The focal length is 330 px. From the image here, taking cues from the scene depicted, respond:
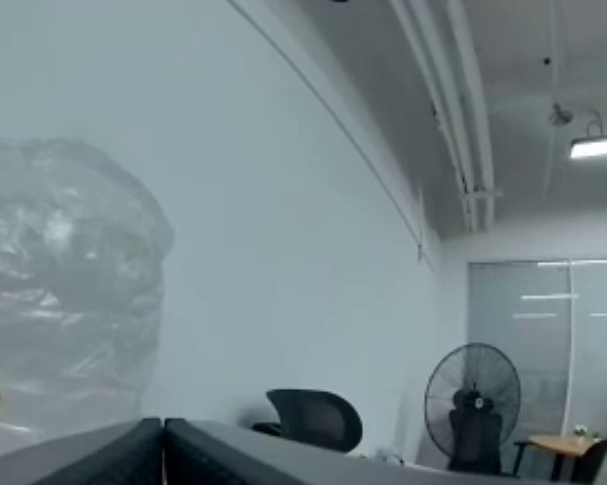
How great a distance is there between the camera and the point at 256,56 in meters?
0.924

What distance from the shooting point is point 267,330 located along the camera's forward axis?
0.852m

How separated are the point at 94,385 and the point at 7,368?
0.063 meters

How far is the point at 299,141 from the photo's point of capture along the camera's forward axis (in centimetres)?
108.6

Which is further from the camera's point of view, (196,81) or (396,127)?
(396,127)

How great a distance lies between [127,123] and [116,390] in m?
0.478

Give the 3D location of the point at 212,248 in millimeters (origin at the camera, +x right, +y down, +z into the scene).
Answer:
(-185, 11, 685)

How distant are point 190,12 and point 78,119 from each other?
0.453 metres

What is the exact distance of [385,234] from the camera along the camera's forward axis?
1906mm

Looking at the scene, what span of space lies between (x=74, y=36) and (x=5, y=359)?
21.56 inches

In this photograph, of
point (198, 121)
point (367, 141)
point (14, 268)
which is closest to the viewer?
point (14, 268)

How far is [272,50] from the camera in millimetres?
1010

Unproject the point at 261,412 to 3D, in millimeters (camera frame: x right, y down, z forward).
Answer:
(-84, 433, 814)

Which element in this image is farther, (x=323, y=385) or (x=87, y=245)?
(x=323, y=385)

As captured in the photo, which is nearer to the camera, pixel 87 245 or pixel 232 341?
pixel 87 245

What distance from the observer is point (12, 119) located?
0.329 meters

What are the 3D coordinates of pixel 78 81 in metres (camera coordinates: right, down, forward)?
(-0.337, -0.275, 0.429)

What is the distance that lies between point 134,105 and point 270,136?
45.3 cm

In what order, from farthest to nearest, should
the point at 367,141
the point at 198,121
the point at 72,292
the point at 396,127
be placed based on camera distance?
the point at 396,127 → the point at 367,141 → the point at 198,121 → the point at 72,292

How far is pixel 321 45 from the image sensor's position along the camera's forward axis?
4.593 ft

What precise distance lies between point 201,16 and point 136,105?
1.210ft

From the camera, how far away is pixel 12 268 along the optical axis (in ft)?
0.498

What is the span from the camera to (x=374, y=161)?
1827 mm
